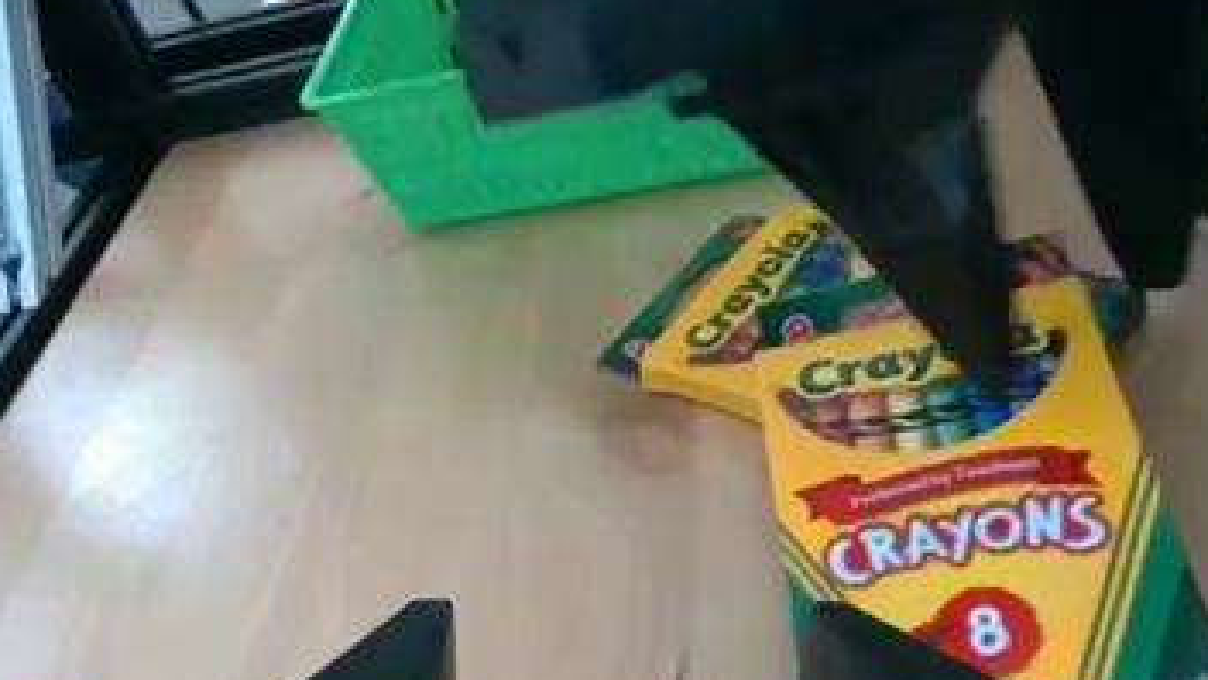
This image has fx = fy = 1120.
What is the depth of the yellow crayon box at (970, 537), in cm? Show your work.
Physical size ≈ 7.0 cm
Edge pixels: (788, 572), (1163, 501)
Apparent size = √((1163 − 788)² + (572 − 501)²) = 382 px
Distance from the camera = focal length × physical size ÷ apparent size = 1120 × 7.0 ÷ 382 = 20.5 cm
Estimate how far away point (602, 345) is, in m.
0.309
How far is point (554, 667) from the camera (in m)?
0.239
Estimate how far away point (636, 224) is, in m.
0.343
